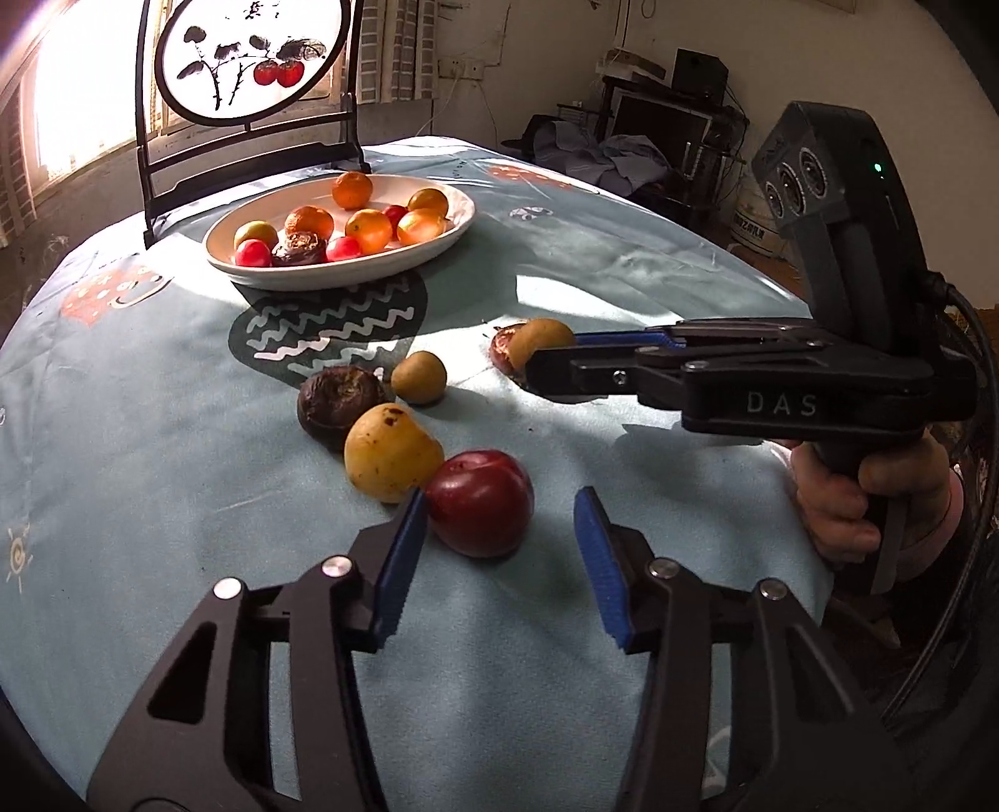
**is the yellow fruit at (390, 455) thinner than 0.6 in across
(Y/N)**
N

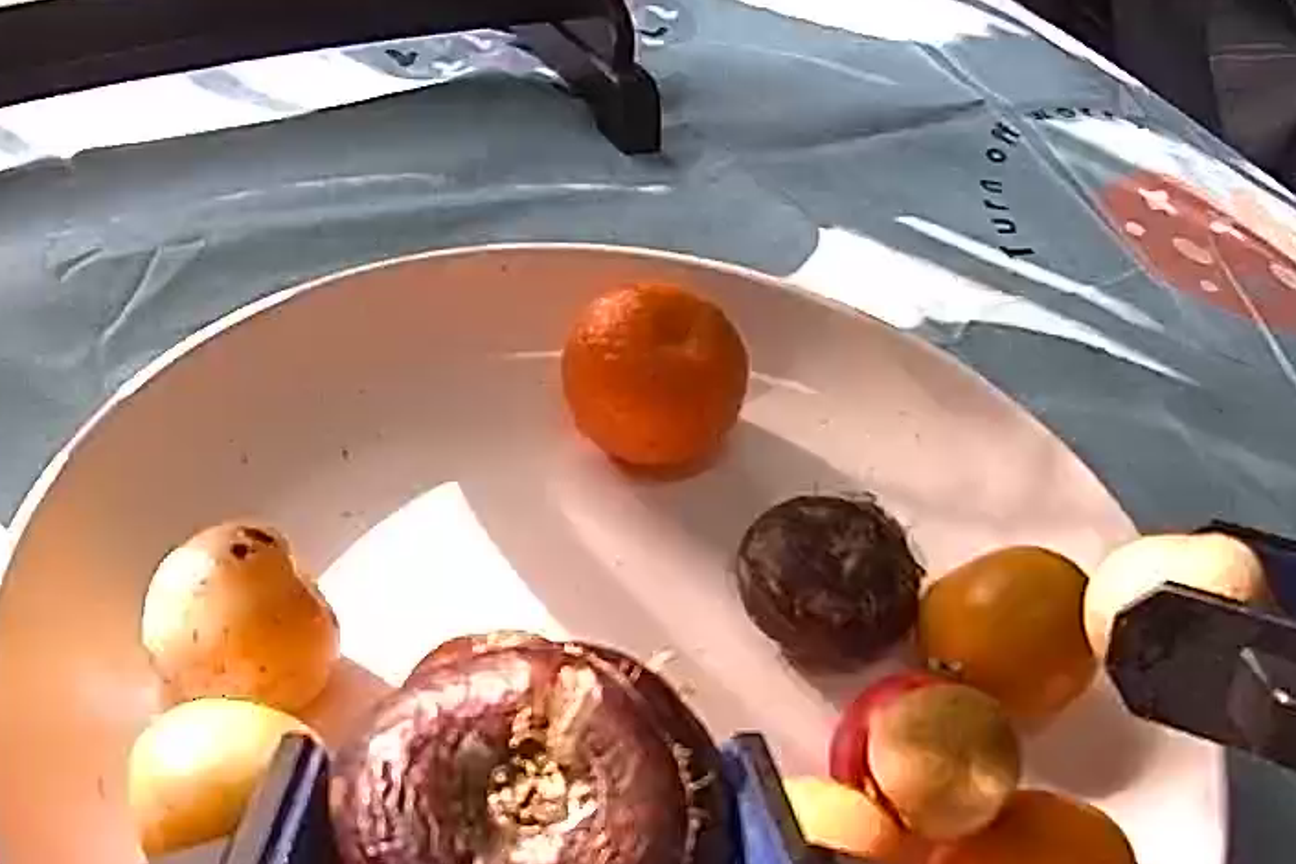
**is the dark wrinkled fruit at (828, 578) thinner than 3 in across
(Y/N)**
Y

